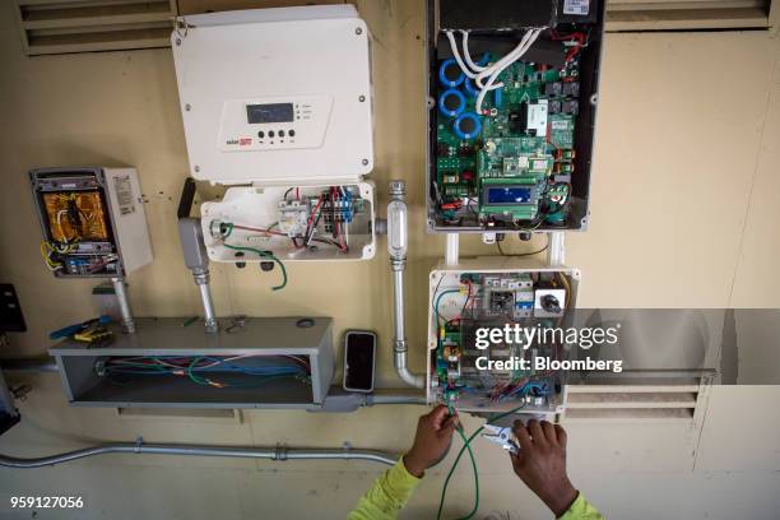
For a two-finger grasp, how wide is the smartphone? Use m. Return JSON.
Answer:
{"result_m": 0.068}
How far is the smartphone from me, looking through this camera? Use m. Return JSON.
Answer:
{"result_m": 1.034}
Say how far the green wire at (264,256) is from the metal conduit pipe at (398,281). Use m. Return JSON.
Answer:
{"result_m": 0.267}
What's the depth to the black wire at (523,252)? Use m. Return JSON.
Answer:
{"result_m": 0.975}
